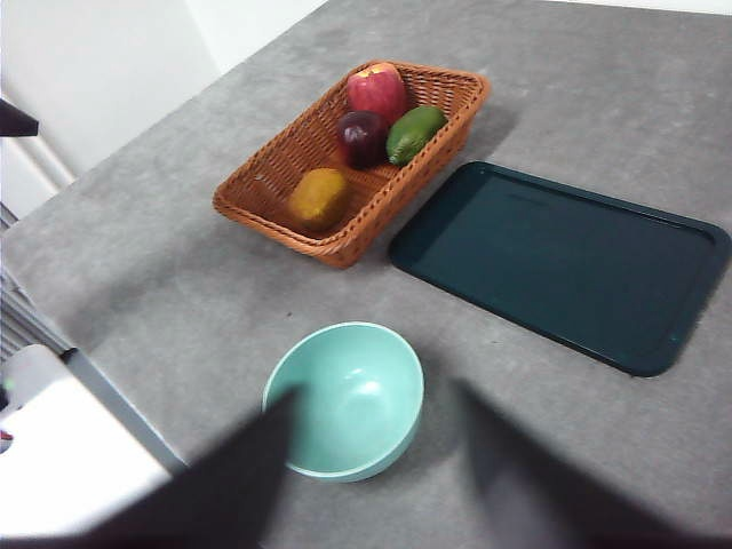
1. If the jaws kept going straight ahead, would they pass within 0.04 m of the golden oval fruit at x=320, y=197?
no
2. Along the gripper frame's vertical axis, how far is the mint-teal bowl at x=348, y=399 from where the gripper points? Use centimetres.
down: 17.4 cm
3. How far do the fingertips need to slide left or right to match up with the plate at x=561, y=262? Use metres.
right: 0.164 m
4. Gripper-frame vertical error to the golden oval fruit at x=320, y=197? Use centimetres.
down: 4.4 cm
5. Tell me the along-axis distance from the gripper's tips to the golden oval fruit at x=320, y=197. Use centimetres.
40.5 cm
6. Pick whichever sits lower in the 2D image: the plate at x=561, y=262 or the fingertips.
the fingertips
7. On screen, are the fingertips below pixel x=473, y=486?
no
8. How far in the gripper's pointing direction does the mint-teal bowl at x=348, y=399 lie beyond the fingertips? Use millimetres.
247 mm
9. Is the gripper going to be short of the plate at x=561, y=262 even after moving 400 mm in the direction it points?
no
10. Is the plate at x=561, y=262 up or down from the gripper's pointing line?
down
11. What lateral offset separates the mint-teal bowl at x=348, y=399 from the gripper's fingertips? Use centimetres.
left: 2.2 cm
